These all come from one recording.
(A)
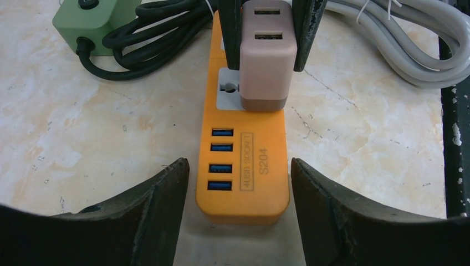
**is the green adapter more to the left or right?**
left

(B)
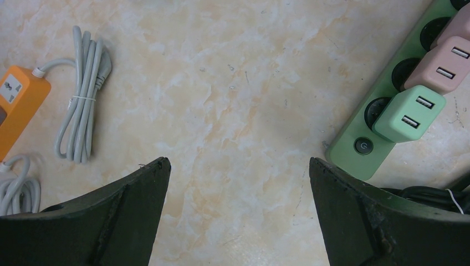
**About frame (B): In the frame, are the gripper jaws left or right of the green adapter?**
left

